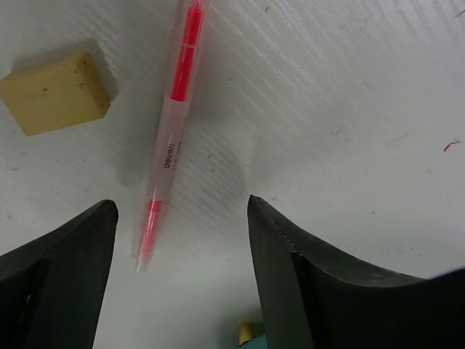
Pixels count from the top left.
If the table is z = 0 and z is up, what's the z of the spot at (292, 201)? Its height is 0.0 cm.
